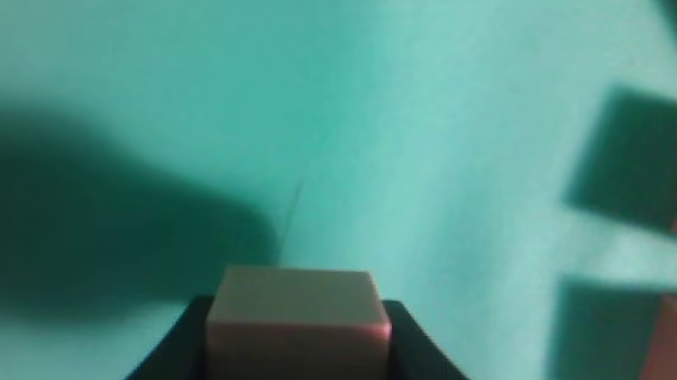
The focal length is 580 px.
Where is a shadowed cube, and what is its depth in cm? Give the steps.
Position in the image: (297, 338)
Edge pixels: (207, 371), (385, 371)
Apparent size = 385 − 207 = 178 px
Real size ≈ 2.9 cm
Distance from the camera = focal length × real size ÷ apparent size = 580 × 2.9 ÷ 178 = 9.4 cm
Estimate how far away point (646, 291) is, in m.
0.148
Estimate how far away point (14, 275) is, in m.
0.157
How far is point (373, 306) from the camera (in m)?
0.102
